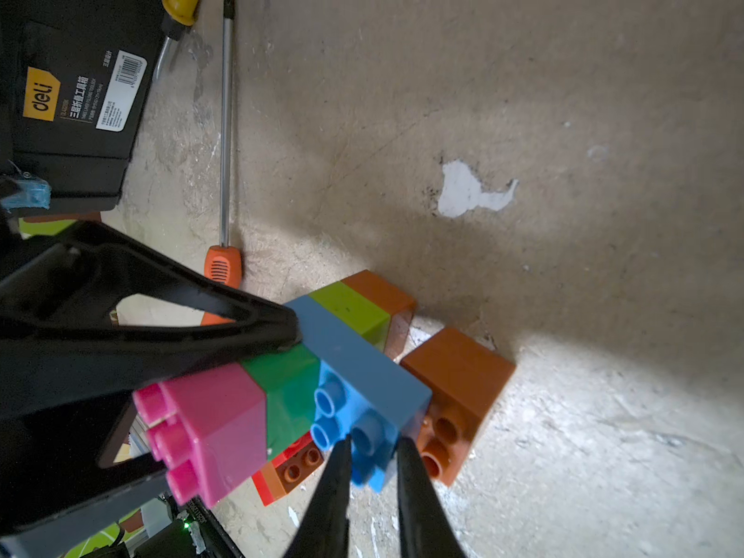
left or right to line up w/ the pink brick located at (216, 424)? Left.
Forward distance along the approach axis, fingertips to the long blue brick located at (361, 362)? 1.9 centimetres.
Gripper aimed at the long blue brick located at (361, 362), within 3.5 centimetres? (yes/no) Yes.
